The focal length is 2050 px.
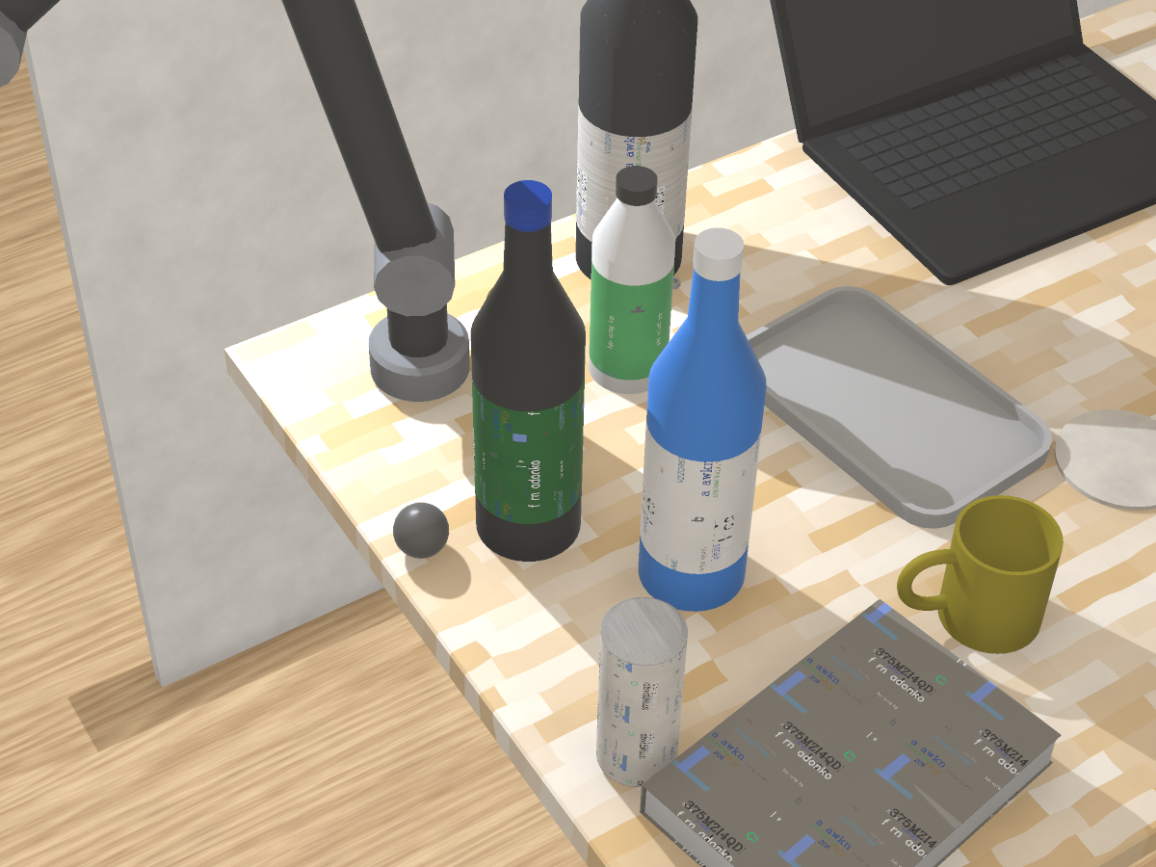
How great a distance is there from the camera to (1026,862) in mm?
1286

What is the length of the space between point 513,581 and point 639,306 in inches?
9.02

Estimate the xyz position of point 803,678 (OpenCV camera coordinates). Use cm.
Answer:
(14.9, 16.1, 134.7)

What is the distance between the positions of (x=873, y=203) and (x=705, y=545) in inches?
18.57

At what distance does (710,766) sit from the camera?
1.296 m

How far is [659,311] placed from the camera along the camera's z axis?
1.527 meters

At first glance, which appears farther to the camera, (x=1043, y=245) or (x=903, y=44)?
(x=903, y=44)

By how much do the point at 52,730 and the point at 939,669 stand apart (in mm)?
1305

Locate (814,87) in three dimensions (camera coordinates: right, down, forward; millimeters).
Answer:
(206, -301, 1781)

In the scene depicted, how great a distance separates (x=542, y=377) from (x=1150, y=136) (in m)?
0.742

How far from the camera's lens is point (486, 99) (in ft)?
6.829

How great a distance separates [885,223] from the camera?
1716 mm

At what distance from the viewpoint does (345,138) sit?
1.406 m

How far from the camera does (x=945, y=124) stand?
1806mm

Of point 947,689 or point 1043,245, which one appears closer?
point 947,689

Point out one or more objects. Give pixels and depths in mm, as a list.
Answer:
- mug (985, 591): 1363 mm
- ball (421, 530): 1428 mm

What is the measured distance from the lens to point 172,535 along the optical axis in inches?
87.82

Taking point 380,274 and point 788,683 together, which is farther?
point 380,274
